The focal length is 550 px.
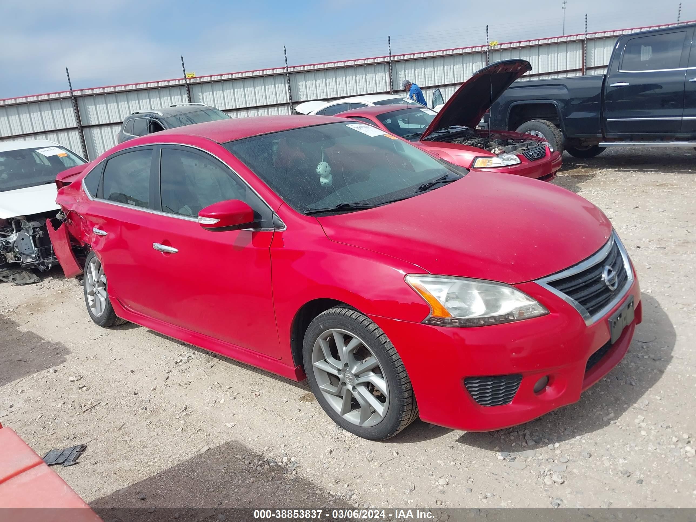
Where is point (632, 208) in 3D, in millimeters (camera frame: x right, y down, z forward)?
(3361, -624, 6523)

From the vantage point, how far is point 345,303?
277 centimetres

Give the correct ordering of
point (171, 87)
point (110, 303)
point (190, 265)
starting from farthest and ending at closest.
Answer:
point (171, 87), point (110, 303), point (190, 265)

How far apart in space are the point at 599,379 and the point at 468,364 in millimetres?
788

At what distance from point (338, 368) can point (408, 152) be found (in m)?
1.74

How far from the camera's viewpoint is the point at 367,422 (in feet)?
9.53

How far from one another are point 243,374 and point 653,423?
253cm

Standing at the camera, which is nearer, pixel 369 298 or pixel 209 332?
pixel 369 298

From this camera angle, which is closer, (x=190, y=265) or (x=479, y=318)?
(x=479, y=318)

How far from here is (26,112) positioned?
728 inches

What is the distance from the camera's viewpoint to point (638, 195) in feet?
23.4

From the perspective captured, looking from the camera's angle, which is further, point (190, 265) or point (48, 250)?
point (48, 250)

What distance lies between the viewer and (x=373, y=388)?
294cm

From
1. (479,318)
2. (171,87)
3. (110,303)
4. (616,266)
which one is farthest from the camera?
(171,87)

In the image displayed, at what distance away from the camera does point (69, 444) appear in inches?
132

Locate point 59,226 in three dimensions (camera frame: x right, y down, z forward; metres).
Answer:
(-3.20, -0.39, 6.12)

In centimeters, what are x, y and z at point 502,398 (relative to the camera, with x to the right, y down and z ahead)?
(71, 63, 253)

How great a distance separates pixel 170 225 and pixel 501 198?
209 cm

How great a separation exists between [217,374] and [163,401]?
0.41 meters

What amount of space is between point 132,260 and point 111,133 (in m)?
16.9

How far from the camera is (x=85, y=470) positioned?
3080 mm

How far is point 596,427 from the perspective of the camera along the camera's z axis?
2814 mm

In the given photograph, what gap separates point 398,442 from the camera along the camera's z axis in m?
2.92
